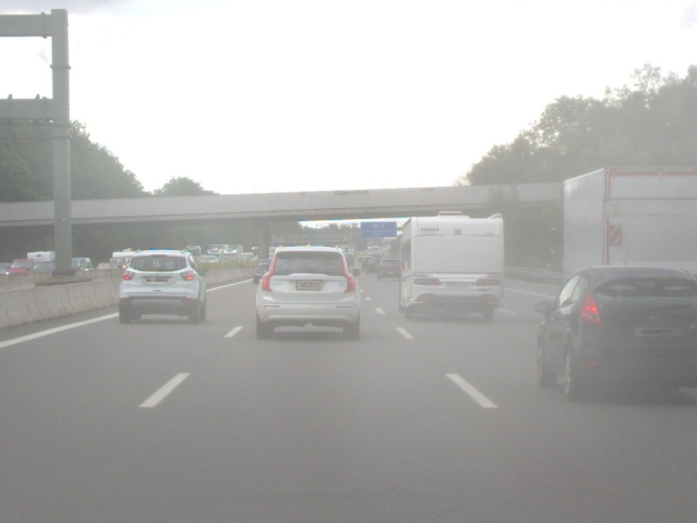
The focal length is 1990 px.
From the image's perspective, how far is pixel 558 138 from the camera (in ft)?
140

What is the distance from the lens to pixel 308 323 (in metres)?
35.2

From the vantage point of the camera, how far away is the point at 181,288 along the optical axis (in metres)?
43.3

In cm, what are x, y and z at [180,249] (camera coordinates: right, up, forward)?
(-370, 27, 4391)

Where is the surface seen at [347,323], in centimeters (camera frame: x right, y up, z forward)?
(-1, -109, 3530)

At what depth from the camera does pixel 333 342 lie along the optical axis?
3523cm

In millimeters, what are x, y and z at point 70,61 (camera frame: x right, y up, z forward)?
(-9648, 6888, 69049)

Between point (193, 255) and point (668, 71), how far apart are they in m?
11.0

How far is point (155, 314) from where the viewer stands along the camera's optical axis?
143ft

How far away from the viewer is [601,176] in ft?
140

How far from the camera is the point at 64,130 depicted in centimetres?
7005

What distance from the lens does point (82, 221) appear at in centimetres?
6886

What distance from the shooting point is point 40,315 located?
4363cm

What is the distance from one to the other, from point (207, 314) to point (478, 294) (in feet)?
22.8

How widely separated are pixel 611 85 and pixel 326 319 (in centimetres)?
1048
